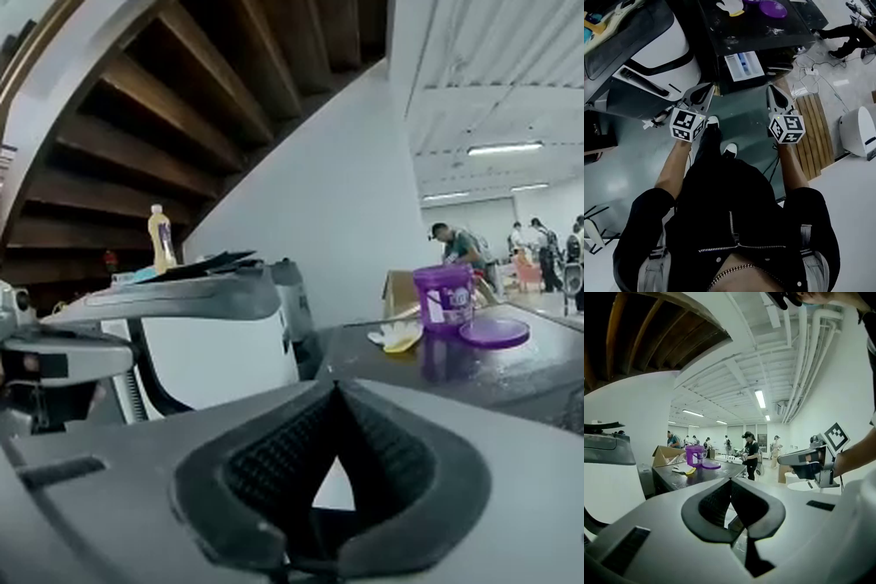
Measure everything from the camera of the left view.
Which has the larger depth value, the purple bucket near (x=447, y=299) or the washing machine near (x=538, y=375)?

The purple bucket.

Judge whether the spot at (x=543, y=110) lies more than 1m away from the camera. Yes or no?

Yes.

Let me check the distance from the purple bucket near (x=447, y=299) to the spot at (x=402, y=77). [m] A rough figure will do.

About 1.8m.

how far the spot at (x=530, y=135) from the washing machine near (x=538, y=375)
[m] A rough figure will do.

About 4.5m.

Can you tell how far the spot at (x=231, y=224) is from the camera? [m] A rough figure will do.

About 1.8m.

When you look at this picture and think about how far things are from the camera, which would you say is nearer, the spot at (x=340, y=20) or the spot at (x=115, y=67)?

The spot at (x=115, y=67).

